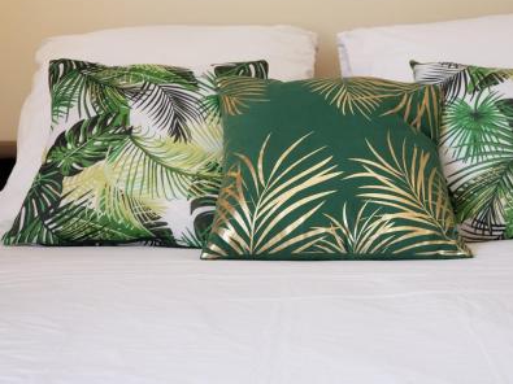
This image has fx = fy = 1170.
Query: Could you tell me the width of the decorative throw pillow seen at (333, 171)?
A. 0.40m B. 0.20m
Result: A
